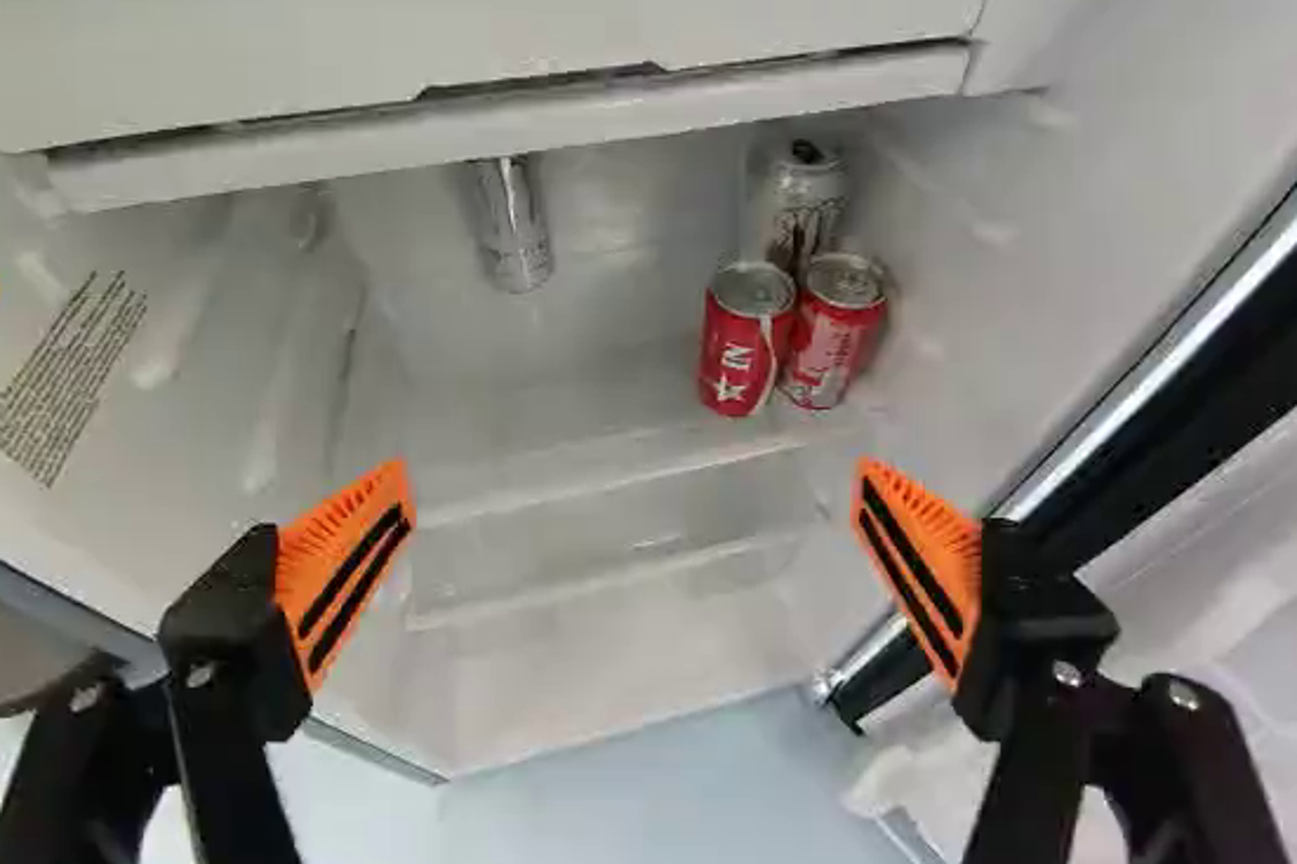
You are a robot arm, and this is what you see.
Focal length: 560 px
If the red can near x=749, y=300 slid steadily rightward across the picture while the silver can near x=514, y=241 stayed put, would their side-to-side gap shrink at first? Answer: No
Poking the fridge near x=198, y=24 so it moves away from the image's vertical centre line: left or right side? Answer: Right
